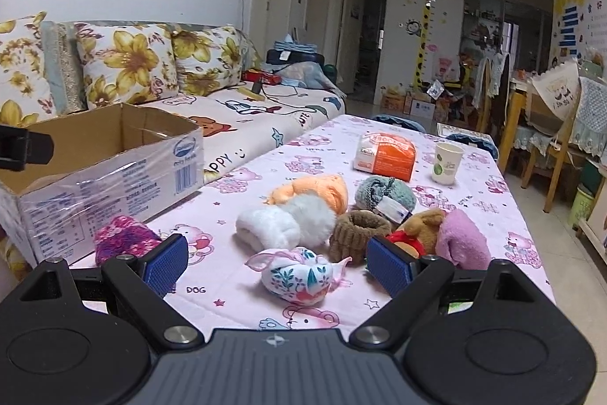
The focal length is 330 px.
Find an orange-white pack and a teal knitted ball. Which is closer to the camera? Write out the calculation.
Orange-white pack: at (383, 154), depth ≈ 58.9 cm
Teal knitted ball: at (370, 192), depth ≈ 43.7 cm
Comparison: 43.7 < 58.9
Closer: teal knitted ball
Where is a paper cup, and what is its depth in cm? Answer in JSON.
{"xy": [449, 154], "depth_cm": 59.2}
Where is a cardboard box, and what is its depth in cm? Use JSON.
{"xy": [121, 158], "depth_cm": 30.8}
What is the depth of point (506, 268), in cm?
7.4
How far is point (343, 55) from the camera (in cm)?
407.1
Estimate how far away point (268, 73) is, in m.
1.977
